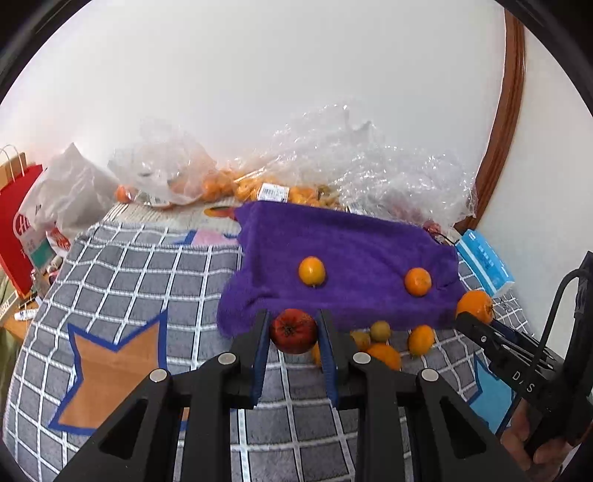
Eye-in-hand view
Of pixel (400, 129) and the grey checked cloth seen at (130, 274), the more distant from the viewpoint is pixel (400, 129).
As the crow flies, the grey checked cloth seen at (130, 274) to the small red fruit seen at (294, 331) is 24 cm.
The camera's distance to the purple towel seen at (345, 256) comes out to 34 cm.
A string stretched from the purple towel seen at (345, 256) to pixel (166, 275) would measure 25 cm.
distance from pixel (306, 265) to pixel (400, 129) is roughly 43 cm
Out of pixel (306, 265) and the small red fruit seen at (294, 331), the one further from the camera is pixel (306, 265).
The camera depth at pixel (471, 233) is 39 cm.
